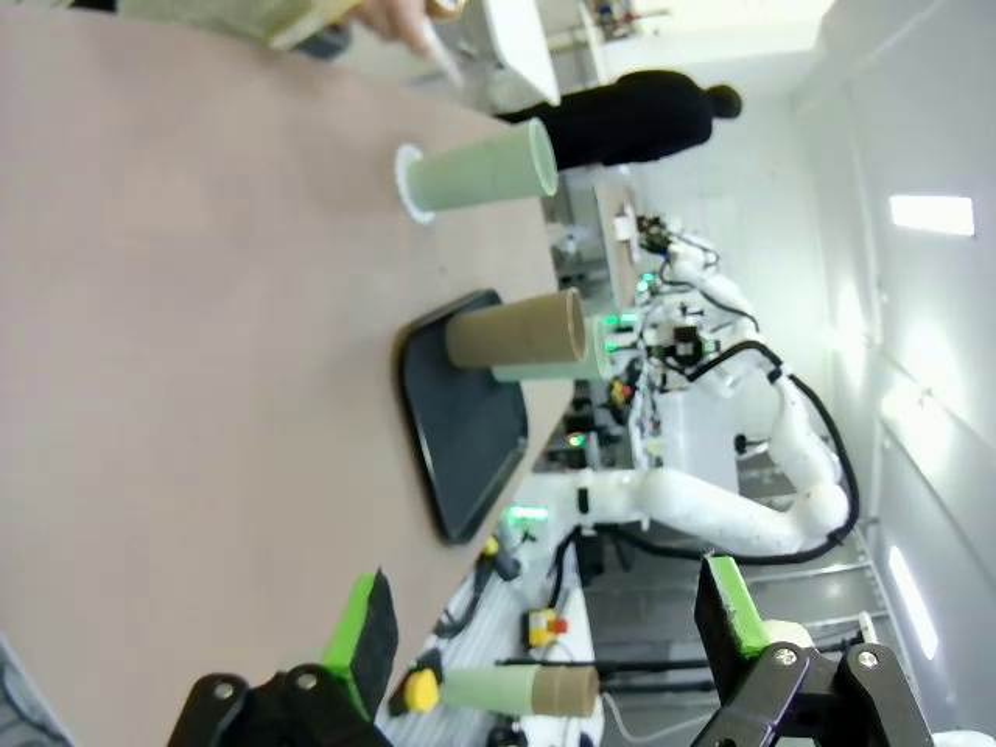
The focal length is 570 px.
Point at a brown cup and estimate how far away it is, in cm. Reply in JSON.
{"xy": [534, 330], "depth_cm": 63.4}
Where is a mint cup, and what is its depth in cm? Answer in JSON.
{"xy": [514, 164], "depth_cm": 58.0}
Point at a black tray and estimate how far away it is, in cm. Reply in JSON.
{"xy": [469, 424], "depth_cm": 72.7}
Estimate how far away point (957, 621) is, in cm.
247.3
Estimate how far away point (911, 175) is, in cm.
273.7
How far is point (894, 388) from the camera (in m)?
3.582
